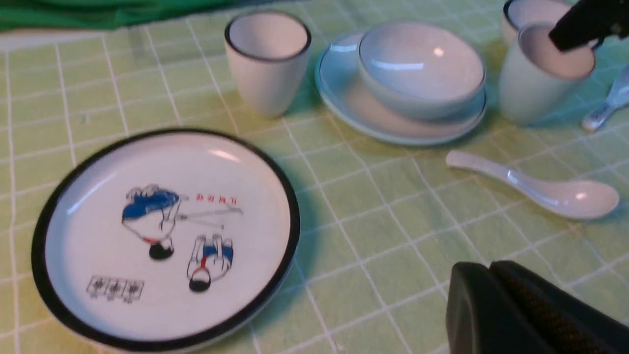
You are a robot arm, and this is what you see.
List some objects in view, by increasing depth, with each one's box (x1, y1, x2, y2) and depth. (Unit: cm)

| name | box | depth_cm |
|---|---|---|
| white plate with black rim | [31, 128, 300, 353] | 33.9 |
| white spoon | [446, 150, 620, 220] | 40.6 |
| white cup | [499, 24, 596, 125] | 40.7 |
| white cup | [225, 10, 312, 118] | 42.3 |
| white plate with black rim | [314, 30, 487, 146] | 46.4 |
| white bowl | [358, 21, 485, 120] | 48.5 |

